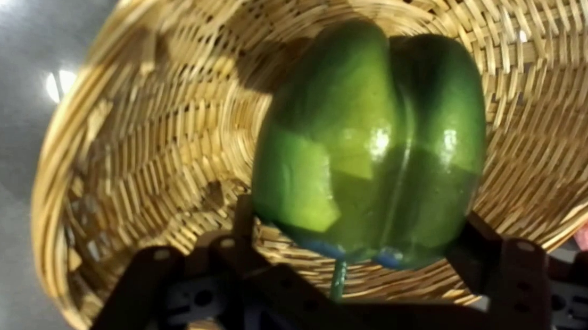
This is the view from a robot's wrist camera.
### What's the camera depth reading for point column 147, row 69 (cm)?
12.8 centimetres

### What distance is point column 495, row 33 from the camera at (cm)?
18.2 centimetres

### Point column 25, row 322 is how far from the camera (cm)?
18.9 centimetres

### From point column 29, row 89, how far is point column 25, row 322 (cm)?
11.8 centimetres

### Would the tan wicker basket at column 150, row 158 be farther from the viewpoint than point column 297, row 108?
yes

### camera to point column 117, row 119 distance pls
In cm, please.
12.9 centimetres

### Of the two, point column 88, row 300 and point column 29, row 89, which one is farther back?
point column 29, row 89

